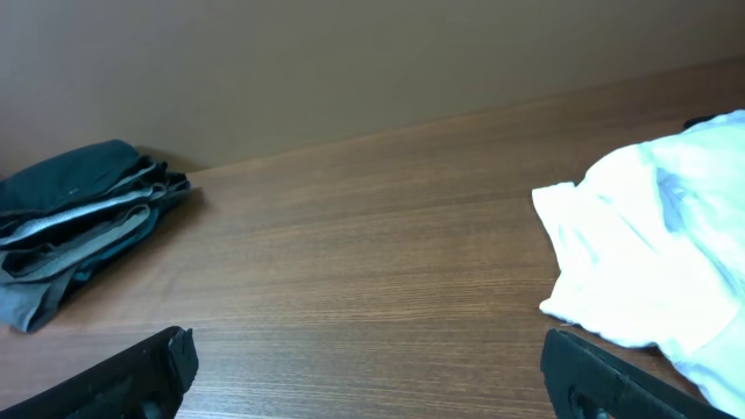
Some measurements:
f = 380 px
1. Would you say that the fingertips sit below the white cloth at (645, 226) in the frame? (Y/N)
Y.
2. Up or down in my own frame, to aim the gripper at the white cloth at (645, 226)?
Down.
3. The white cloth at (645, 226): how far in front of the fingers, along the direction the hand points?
Approx. 7.0 in.
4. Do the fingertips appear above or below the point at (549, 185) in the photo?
Below.
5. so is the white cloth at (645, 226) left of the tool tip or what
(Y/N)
N
